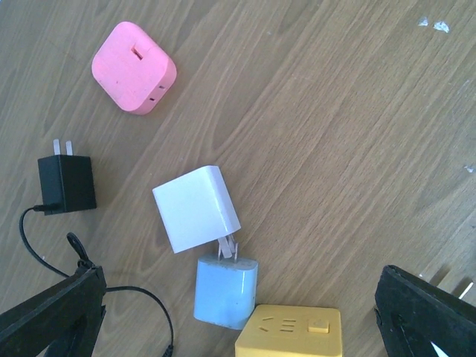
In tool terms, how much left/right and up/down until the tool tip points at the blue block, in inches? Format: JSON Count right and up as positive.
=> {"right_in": 0, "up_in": -3}
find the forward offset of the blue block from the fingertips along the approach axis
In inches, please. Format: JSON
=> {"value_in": 3}
